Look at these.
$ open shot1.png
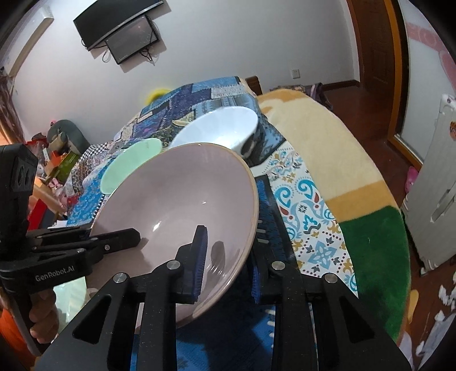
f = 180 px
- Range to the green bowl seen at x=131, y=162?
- approx. 333 mm
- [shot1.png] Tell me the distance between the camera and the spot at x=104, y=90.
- approx. 1115 mm
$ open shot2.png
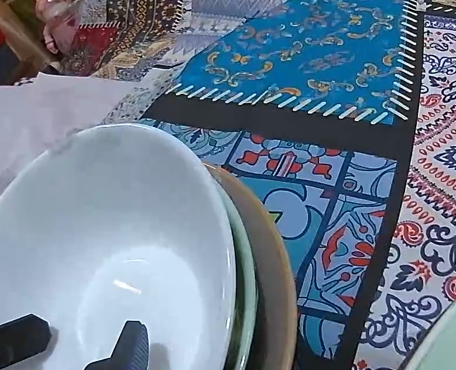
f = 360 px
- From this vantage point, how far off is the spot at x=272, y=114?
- approx. 224 mm
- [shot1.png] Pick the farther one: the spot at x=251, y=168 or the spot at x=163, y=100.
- the spot at x=163, y=100
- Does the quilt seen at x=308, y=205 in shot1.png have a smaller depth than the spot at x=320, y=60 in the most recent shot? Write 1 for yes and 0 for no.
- 1
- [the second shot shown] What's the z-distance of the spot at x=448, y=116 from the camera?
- approx. 182 mm
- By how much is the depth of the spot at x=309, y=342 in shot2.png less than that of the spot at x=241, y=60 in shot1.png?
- 1058 mm
